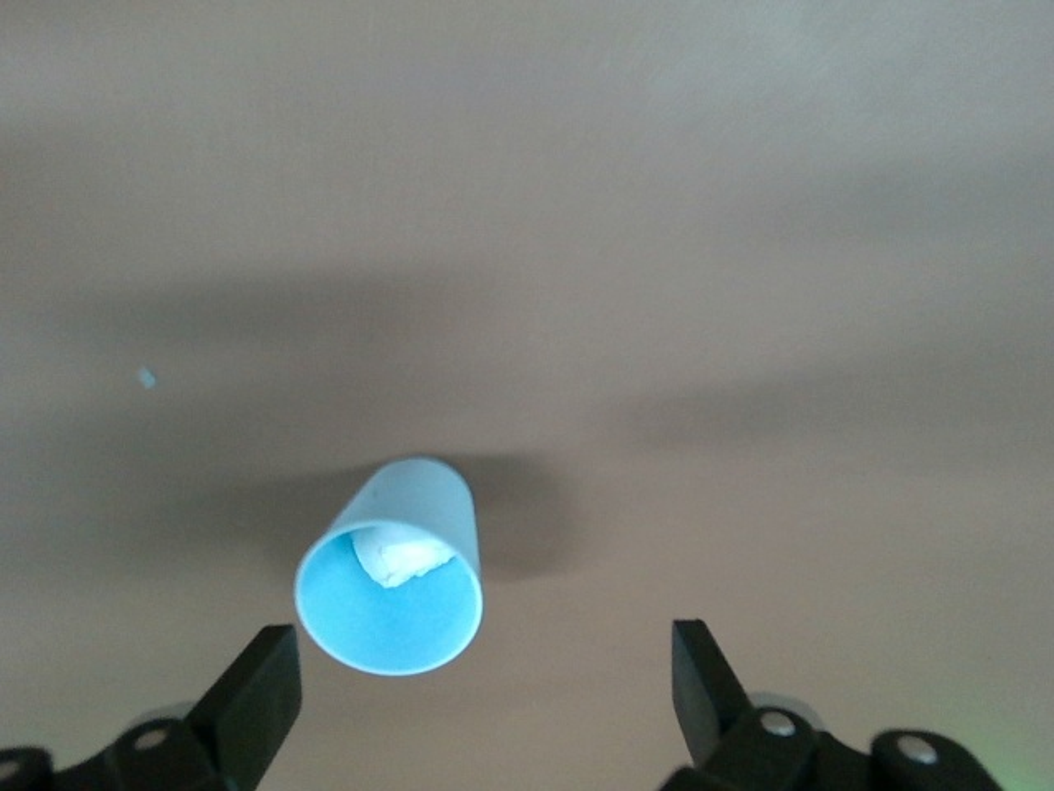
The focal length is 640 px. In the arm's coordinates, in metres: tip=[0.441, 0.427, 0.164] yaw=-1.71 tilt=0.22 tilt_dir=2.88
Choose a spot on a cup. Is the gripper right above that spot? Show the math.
Cup: at (401, 630)
Where the gripper would land: (514, 412)
Offset right in the image ≈ -0.048 m
Offset up in the image ≈ -0.075 m
Image right, in the arm's axes = (cos(yaw), sin(yaw)) = (cos(-1.71), sin(-1.71)) = (-0.139, -0.990)
Image up, in the arm's axes = (-sin(yaw), cos(yaw)) = (0.990, -0.139)
Move = offset right * image right + offset up * image up = -0.048 * (-0.139, -0.990) + (-0.075) * (0.990, -0.139) = (-0.068, 0.058) m
New position = tip + move = (0.441, 0.427) + (-0.068, 0.058) = (0.373, 0.485) m
Length of the move = sqrt((-0.068)^2 + 0.058^2) = 0.089 m
Lined up (within 0.02 m)? 0.089 >= 0.02, so no
